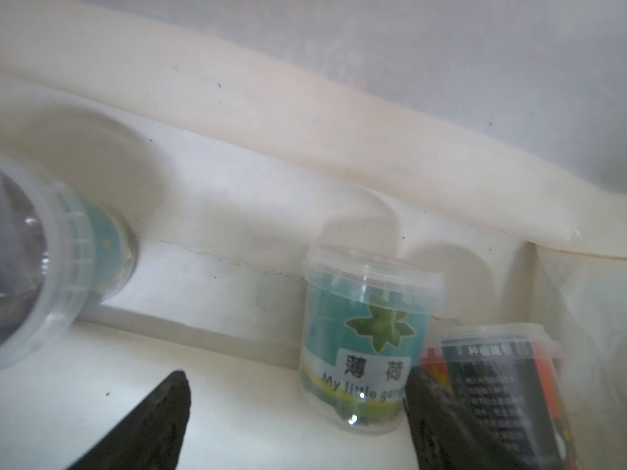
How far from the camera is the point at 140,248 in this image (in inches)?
5.61

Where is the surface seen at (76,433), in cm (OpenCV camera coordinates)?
(-11.4, 8.9, 12.0)

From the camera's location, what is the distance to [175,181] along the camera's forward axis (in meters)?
0.15

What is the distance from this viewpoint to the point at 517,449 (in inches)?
4.78

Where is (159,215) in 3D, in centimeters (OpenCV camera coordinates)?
(-9.0, -1.1, 14.7)

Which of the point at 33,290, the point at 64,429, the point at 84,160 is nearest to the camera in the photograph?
the point at 33,290

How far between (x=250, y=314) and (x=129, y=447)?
0.305ft

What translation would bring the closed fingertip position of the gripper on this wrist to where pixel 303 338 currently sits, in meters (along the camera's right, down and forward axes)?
(0.001, -0.003, 0.034)

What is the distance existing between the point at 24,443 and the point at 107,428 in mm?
34

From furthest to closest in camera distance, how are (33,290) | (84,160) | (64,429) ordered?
(84,160) → (64,429) → (33,290)

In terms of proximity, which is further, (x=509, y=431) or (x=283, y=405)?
(x=283, y=405)

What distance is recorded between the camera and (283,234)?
16.5cm

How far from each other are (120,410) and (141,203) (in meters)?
0.10

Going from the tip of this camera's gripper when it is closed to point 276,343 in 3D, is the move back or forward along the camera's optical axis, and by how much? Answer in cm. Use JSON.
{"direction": "forward", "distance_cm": 5.8}

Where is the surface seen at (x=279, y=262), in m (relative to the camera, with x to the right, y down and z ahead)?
(-0.021, 0.016, 0.162)

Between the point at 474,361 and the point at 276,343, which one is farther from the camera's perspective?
the point at 276,343

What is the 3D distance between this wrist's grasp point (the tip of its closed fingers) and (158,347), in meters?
0.09

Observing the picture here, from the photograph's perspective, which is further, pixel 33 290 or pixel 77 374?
pixel 77 374

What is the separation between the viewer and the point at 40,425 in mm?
116

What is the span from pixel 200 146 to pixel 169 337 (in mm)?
106

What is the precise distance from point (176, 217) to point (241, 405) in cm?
10.6

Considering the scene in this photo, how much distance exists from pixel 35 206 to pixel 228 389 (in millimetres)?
116

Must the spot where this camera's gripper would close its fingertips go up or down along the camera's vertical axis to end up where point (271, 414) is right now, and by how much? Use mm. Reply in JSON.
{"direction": "down", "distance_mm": 43}

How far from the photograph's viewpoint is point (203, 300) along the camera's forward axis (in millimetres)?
147

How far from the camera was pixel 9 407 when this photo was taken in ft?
0.38

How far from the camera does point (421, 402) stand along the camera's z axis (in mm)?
85

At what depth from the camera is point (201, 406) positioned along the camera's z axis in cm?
13.7
